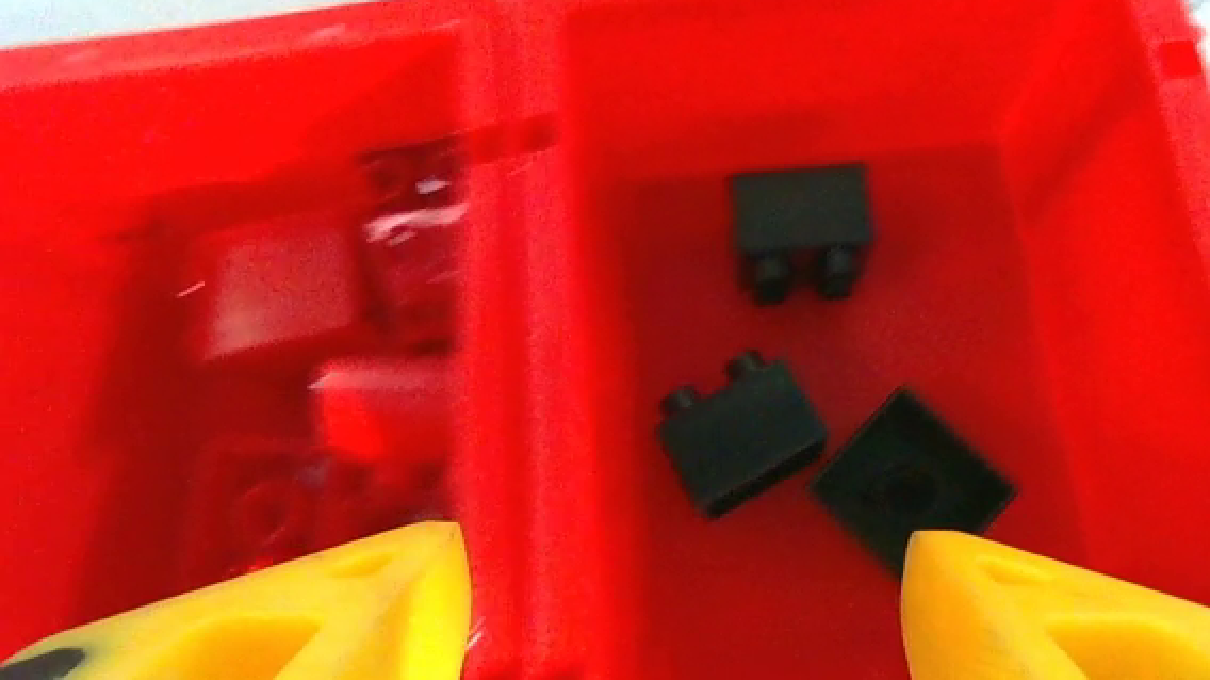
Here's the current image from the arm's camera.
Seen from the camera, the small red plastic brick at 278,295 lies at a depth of 19cm.
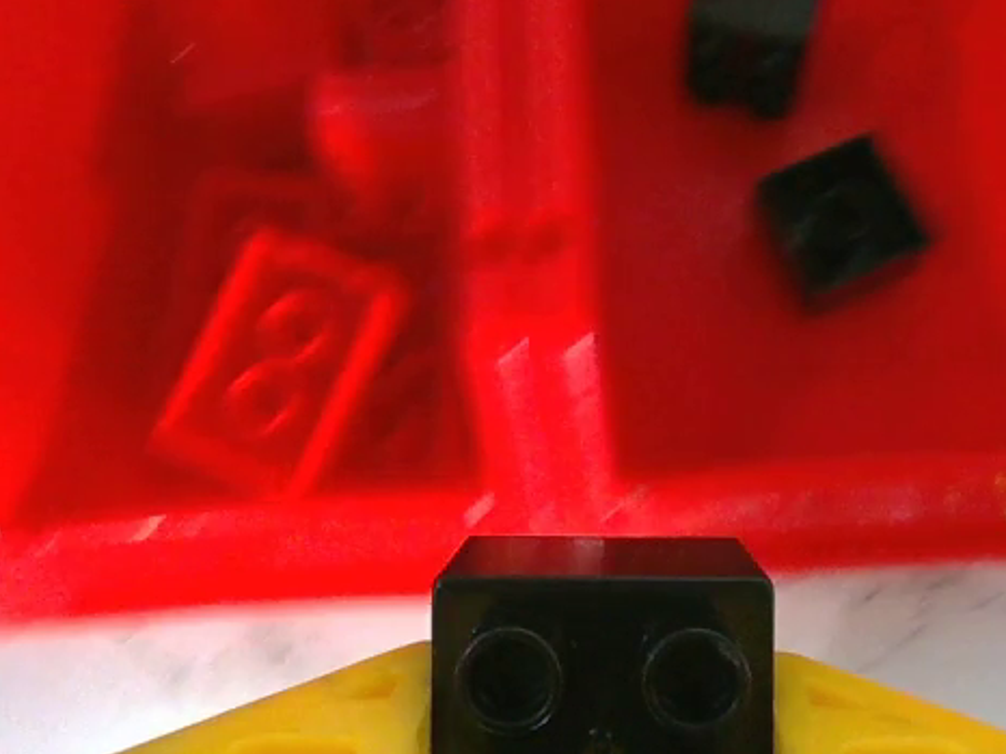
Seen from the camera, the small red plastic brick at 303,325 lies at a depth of 17cm.
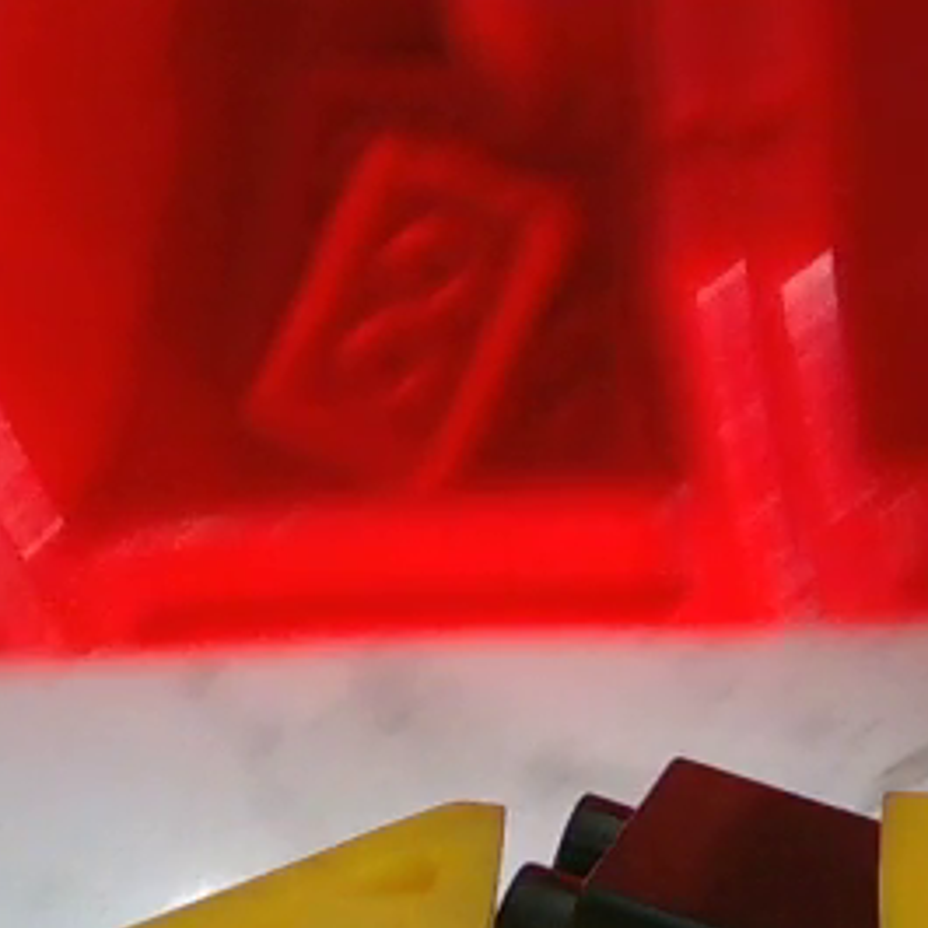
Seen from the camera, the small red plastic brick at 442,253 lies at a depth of 21cm.
